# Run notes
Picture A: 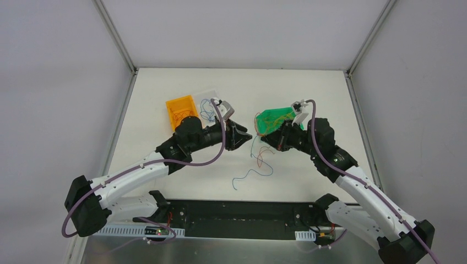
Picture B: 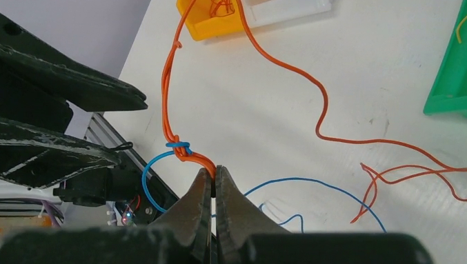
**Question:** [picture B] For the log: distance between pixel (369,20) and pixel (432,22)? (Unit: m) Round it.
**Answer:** 0.06

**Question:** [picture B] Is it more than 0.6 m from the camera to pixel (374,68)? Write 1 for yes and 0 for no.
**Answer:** 0

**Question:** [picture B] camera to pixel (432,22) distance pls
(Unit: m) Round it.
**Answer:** 0.31

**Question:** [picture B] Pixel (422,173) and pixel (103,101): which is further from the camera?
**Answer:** pixel (422,173)

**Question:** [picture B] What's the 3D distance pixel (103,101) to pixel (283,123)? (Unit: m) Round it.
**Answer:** 0.26

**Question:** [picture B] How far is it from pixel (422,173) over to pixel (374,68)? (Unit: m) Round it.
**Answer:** 0.12

